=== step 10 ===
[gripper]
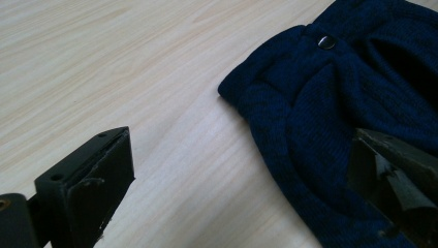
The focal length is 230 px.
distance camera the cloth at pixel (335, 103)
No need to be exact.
14 centimeters
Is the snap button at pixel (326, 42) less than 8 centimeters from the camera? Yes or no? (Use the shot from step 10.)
No
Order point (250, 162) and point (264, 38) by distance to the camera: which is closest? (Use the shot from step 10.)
Point (250, 162)
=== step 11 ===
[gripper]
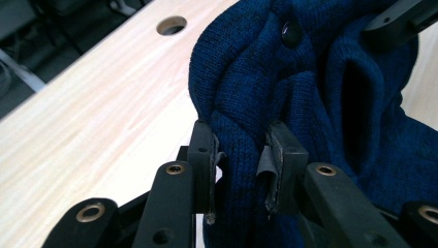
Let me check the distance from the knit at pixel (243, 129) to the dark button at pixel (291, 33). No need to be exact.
5 centimeters
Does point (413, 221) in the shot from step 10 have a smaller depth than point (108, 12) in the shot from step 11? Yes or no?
Yes
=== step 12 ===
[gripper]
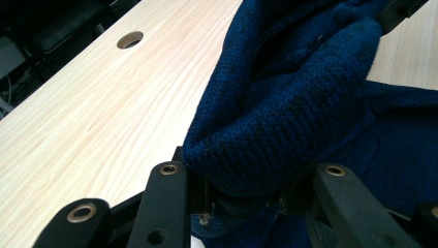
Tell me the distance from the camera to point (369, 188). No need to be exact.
17 centimeters
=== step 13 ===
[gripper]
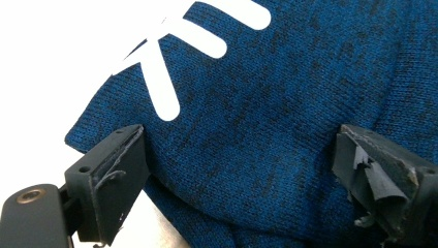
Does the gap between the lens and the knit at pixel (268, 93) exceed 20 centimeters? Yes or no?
No
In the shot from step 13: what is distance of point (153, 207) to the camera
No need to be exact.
11 centimeters
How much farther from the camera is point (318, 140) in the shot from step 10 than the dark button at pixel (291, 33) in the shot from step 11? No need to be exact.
3 centimeters
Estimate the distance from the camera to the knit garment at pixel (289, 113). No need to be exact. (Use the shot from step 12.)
7 centimeters
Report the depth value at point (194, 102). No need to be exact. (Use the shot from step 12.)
27 centimeters
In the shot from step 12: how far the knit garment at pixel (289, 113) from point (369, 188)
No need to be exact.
15 centimeters
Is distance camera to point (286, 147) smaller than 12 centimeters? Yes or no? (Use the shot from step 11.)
Yes
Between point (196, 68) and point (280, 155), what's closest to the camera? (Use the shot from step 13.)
Point (280, 155)
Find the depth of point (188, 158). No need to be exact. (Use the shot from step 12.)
8 centimeters
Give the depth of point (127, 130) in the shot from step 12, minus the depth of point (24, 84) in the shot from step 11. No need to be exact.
-106 centimeters
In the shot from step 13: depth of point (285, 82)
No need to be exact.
12 centimeters
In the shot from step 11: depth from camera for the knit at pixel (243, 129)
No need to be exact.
9 centimeters
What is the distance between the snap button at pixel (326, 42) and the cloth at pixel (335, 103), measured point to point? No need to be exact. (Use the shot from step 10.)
5 centimeters
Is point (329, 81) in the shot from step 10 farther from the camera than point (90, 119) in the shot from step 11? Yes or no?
No
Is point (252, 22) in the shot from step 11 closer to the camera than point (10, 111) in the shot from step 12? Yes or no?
Yes
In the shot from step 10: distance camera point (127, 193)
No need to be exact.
14 centimeters
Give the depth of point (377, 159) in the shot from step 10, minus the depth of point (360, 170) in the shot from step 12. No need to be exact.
-10 centimeters
